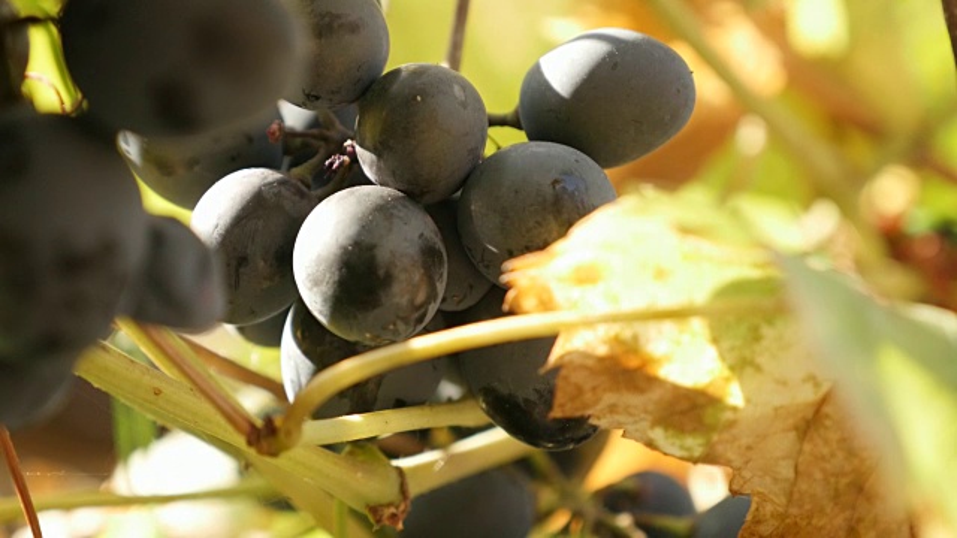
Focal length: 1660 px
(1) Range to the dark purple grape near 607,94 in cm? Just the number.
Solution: 19.5
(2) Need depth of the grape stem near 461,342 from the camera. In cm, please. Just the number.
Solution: 17.2
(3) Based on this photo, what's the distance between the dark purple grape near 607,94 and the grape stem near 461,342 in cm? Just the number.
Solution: 4.0
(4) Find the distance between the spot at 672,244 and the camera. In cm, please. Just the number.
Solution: 17.5
